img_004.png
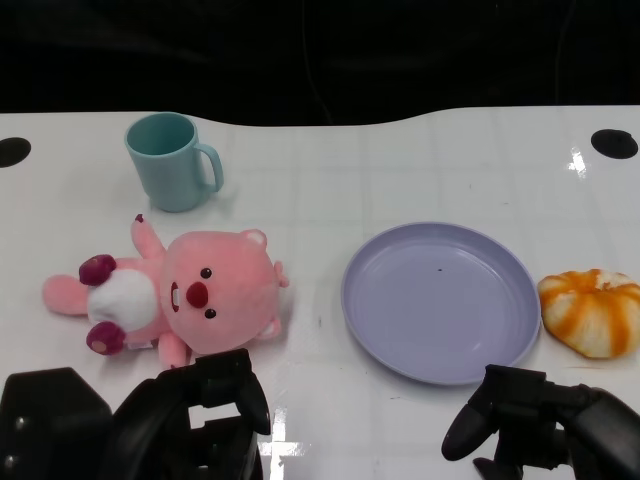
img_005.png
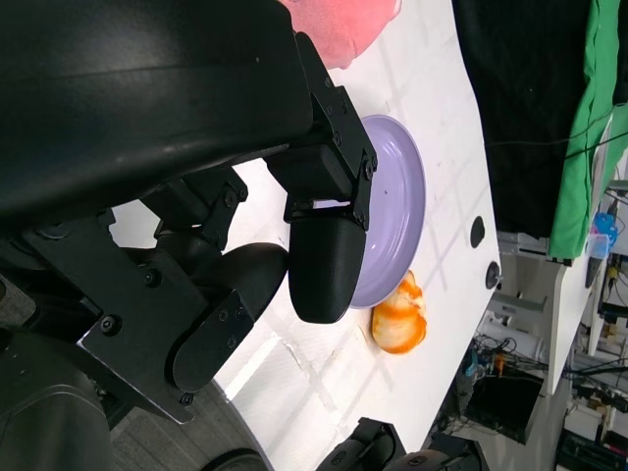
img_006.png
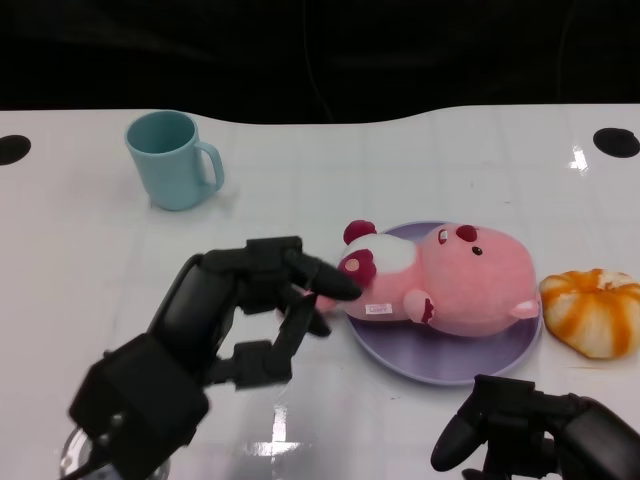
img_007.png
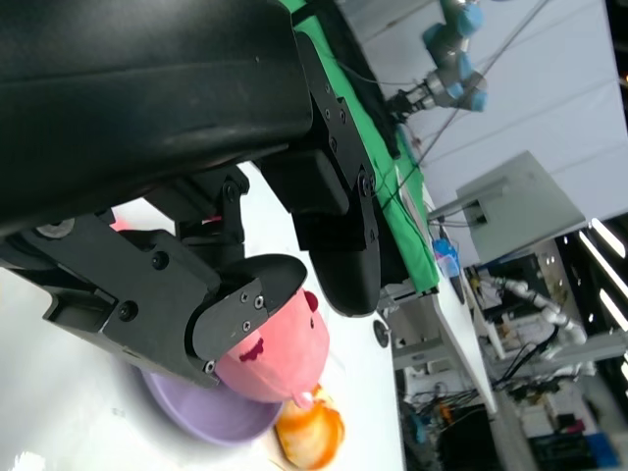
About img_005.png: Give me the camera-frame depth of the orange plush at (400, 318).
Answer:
About 44.6 cm.
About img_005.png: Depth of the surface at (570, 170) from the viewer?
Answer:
About 85.5 cm.
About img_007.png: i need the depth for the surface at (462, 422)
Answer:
About 256.8 cm.
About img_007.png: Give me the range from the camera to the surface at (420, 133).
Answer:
About 189.9 cm.
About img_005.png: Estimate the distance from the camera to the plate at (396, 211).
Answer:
About 46.6 cm.
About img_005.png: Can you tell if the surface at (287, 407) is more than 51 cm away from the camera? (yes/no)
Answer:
No.
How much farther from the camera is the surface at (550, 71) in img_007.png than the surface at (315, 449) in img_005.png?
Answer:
129.7 cm.
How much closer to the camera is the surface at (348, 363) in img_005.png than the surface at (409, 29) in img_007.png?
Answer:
134.3 cm.
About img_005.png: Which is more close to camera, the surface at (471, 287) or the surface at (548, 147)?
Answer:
The surface at (471, 287).
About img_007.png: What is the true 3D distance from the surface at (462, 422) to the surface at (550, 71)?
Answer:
About 215.6 cm.
